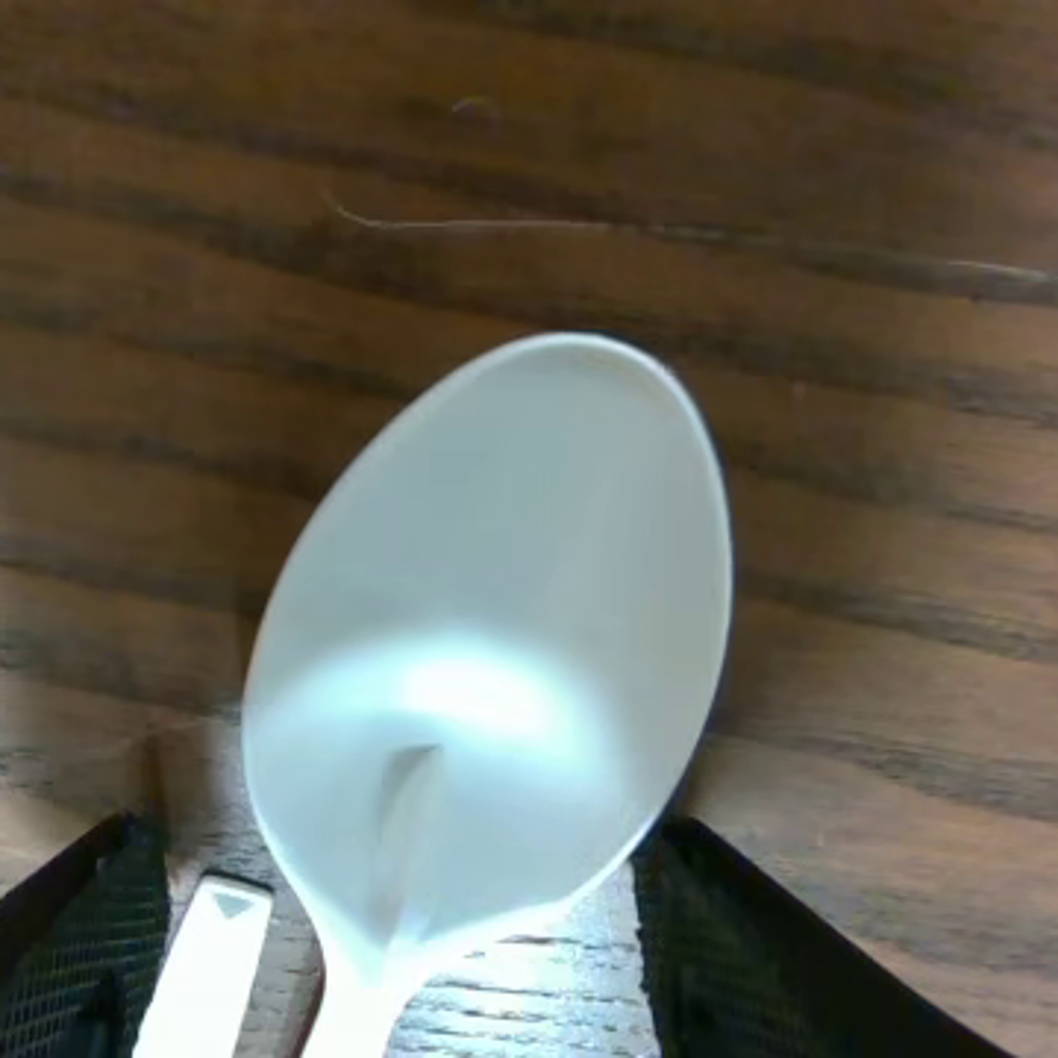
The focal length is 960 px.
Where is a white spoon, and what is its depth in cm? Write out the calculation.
Position in the image: (495, 630)
Edges: (265, 831), (719, 476)
Apparent span = √((719 - 265)² + (831 - 476)²) = 576 px
Actual span ≈ 5.1 cm
Distance from the camera = focal length · actual span / apparent span = 960 · 5.1 / 576 = 8.5 cm
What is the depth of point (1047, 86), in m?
0.07
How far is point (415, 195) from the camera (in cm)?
7.6
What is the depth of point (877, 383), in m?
0.08
